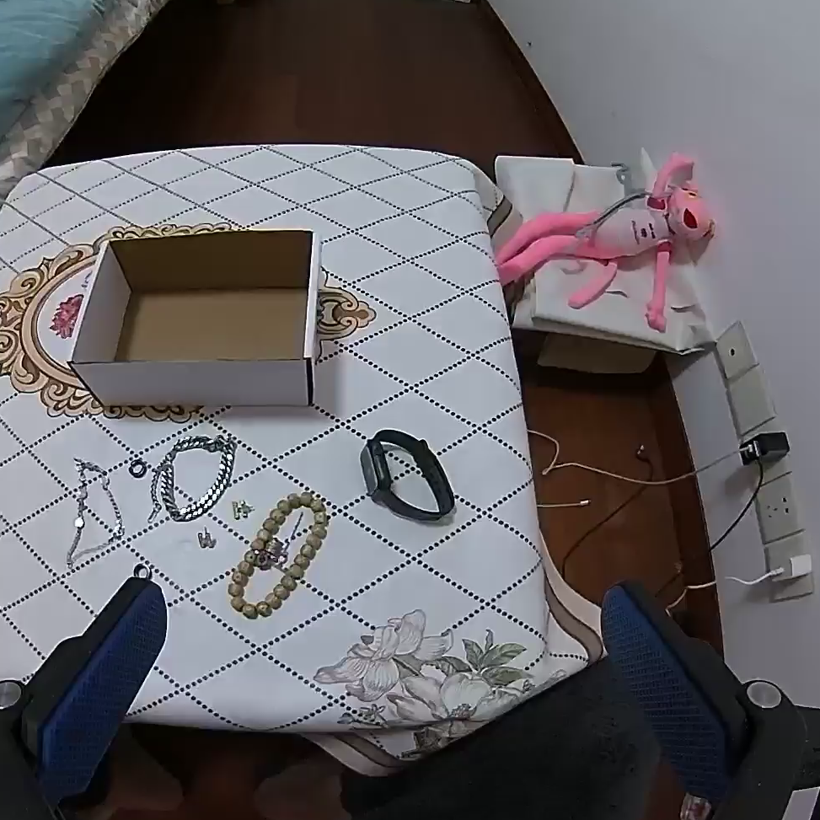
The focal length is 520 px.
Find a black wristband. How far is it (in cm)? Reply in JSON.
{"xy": [376, 467], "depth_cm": 35.3}
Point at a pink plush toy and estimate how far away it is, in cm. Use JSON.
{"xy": [675, 212], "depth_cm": 69.9}
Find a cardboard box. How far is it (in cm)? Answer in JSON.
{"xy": [184, 318], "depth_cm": 41.6}
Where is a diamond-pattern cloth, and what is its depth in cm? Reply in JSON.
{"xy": [413, 631], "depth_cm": 34.2}
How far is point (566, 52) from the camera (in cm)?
109.4
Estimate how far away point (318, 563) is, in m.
0.35
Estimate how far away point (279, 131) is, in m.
1.18
